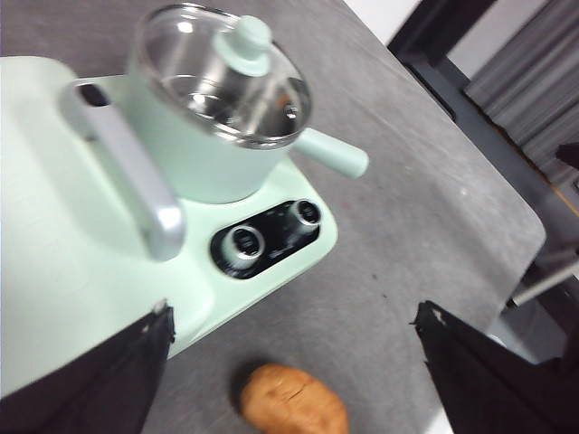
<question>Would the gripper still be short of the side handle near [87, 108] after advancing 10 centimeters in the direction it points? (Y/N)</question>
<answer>Y</answer>
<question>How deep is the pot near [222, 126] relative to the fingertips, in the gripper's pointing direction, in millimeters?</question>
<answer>around 203 millimeters</answer>
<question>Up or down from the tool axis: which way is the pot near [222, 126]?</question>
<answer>up</answer>
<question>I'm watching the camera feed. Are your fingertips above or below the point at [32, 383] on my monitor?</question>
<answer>above</answer>
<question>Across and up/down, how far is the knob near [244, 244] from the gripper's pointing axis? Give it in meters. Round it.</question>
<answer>left: 0.04 meters; down: 0.07 meters</answer>
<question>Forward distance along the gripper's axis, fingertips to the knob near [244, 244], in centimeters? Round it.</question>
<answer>around 21 centimeters</answer>
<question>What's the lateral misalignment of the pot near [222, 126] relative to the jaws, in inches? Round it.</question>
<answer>left: 2 inches</answer>
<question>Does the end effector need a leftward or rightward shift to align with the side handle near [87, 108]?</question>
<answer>left</answer>
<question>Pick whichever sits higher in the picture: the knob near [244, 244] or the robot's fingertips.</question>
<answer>the knob near [244, 244]</answer>
